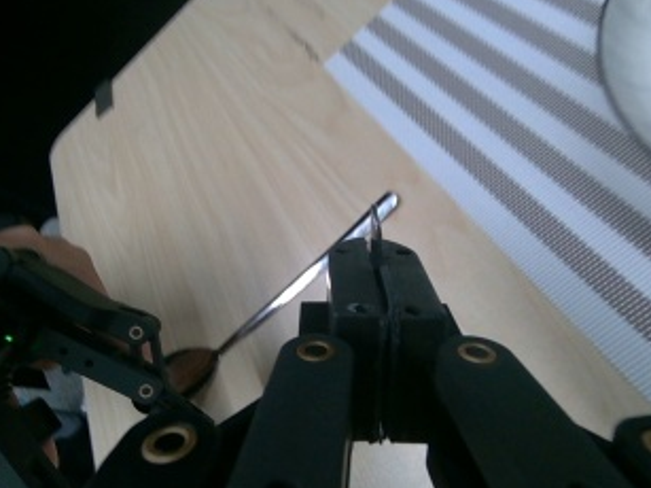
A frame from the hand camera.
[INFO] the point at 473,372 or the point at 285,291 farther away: point at 285,291
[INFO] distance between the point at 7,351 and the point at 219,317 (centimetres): 12.3
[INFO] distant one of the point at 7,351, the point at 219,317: point at 219,317
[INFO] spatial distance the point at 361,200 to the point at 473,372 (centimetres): 19.0
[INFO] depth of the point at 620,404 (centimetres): 16.4
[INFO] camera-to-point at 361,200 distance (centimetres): 25.3
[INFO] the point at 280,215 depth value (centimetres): 27.9
